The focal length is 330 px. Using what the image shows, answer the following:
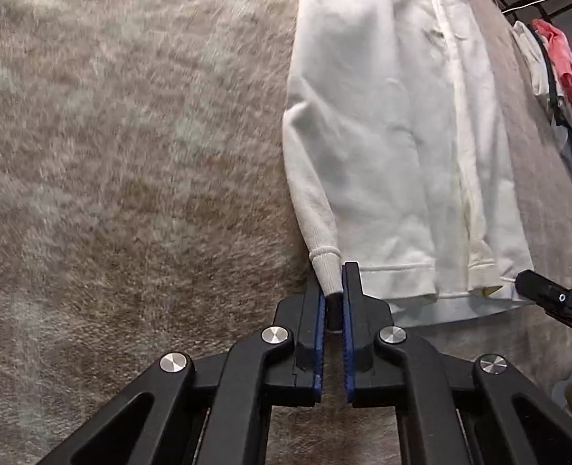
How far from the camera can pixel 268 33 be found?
0.457 ft

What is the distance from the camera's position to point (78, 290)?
0.299ft

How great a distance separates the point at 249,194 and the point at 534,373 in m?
0.29

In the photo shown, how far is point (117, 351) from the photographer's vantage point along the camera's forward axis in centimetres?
9.3

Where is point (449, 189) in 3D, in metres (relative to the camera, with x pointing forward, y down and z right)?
(0.184, -0.025, 0.102)

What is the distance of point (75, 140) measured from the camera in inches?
3.77

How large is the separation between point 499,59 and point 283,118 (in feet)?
1.18

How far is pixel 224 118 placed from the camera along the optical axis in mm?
123

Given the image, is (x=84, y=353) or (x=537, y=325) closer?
(x=84, y=353)

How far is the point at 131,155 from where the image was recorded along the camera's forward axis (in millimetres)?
105

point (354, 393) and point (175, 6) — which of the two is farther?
point (175, 6)

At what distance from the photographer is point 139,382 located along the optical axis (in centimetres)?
6.8

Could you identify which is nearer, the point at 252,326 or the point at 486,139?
the point at 252,326

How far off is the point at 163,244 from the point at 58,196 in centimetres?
4.2

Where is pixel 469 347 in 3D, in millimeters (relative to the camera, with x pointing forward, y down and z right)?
(171, 76, 111)

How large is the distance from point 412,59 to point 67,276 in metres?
0.23

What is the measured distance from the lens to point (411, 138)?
0.17 meters

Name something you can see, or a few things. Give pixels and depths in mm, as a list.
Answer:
- beige blanket (92,119): 99 mm
- white hooded sweatshirt (383,119): 161 mm
